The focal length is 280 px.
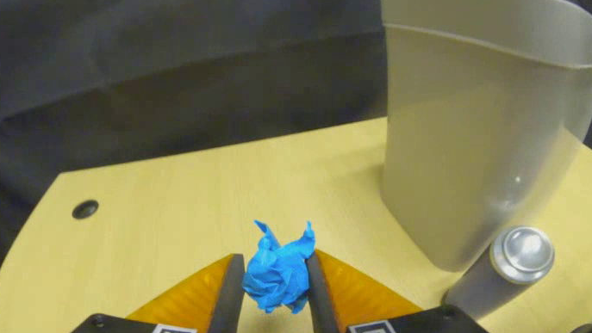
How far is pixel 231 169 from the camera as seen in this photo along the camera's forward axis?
1.555 ft

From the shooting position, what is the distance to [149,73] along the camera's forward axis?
1.436 ft

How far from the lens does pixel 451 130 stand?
0.21 metres

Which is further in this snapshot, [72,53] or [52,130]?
[52,130]

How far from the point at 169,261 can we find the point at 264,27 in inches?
18.35

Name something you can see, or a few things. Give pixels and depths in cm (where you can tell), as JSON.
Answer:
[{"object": "grey bin", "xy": [478, 136], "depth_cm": 17.9}, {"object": "silver pop can", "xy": [509, 270]}, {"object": "wooden desktop", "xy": [159, 223], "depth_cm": 36.5}, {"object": "blue crumpled paper", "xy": [277, 273], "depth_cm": 13.2}]

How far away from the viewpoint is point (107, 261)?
0.29 meters

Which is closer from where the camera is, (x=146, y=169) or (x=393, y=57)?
(x=393, y=57)

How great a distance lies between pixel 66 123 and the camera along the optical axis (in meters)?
0.44

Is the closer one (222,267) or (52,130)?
(222,267)

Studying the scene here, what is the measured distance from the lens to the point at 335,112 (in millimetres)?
590

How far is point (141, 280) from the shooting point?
0.906 ft

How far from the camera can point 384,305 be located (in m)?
0.09

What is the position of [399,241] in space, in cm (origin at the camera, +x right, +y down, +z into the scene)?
(12.8, 10.7, 31.3)

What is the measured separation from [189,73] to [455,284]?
549 millimetres

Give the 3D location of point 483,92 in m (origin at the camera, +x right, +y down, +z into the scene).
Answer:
(0.137, -0.054, 0.158)

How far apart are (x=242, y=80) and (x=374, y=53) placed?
11.51 inches

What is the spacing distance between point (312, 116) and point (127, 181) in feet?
1.34
